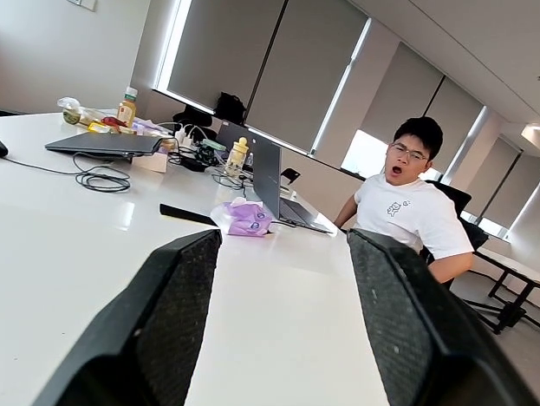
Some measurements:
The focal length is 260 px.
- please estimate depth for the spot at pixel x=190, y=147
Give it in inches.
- Approx. 52.4 in
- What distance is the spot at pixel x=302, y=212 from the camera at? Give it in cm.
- Approx. 108.2 cm
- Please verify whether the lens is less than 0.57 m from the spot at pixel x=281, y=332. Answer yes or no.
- Yes
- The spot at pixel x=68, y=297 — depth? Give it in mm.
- Approx. 279 mm
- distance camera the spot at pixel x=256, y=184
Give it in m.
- Approx. 1.074 m
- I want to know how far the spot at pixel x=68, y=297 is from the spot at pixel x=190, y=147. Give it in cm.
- Approx. 113.2 cm
